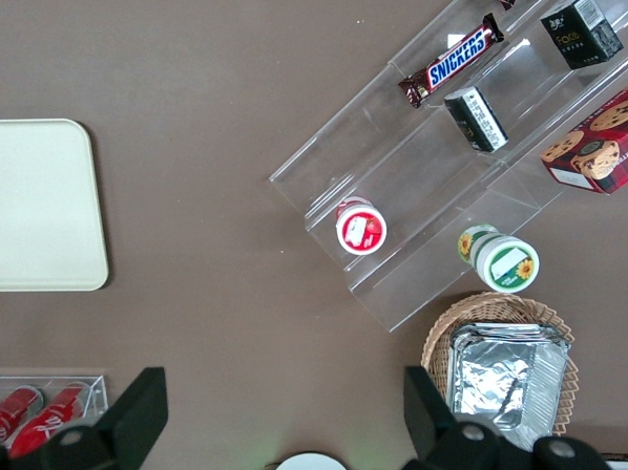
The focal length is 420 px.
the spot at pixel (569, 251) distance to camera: 614 millimeters
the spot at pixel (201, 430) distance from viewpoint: 708 millimeters
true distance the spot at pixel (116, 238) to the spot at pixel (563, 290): 671 millimeters
